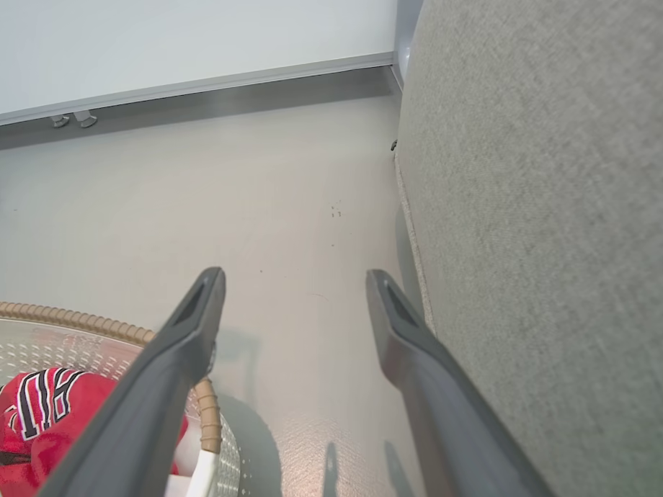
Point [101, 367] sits 10.3 inches from the camera.
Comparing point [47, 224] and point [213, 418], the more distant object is point [47, 224].
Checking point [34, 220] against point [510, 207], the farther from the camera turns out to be point [34, 220].
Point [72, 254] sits 17.4 inches from the camera.
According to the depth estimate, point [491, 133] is 6.0 inches from the camera.
